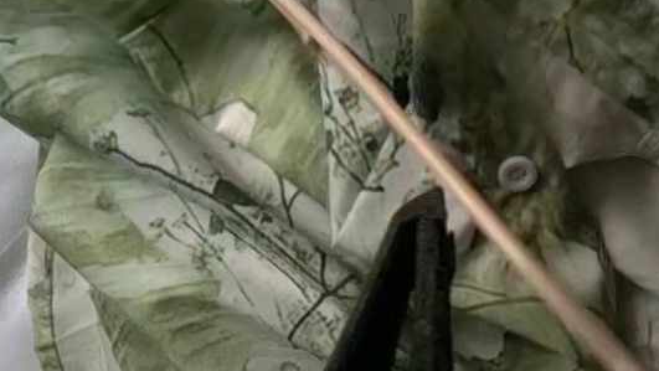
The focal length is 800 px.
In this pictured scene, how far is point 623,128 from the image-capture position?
0.251m

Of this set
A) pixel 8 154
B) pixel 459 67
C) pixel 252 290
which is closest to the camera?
pixel 459 67

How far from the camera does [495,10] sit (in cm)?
23.3

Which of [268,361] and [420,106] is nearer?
[420,106]

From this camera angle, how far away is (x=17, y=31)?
0.982 ft

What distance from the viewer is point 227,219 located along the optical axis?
0.286 m

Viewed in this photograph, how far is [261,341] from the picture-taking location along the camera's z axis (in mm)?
288

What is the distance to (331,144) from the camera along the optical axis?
26.7 cm

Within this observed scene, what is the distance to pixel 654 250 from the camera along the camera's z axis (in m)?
0.256

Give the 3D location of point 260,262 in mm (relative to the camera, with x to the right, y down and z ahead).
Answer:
(-22, 27, 282)

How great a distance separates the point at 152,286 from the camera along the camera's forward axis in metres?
0.295

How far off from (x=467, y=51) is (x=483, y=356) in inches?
4.17

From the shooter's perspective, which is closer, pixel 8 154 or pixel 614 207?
pixel 614 207

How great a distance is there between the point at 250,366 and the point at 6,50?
135mm

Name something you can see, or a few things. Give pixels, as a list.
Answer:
- thin cream wire hanger [407,129]

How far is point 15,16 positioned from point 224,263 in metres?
0.108

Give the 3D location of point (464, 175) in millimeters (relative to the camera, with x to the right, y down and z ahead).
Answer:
(42, -3, 244)

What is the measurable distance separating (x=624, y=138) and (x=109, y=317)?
0.714ft
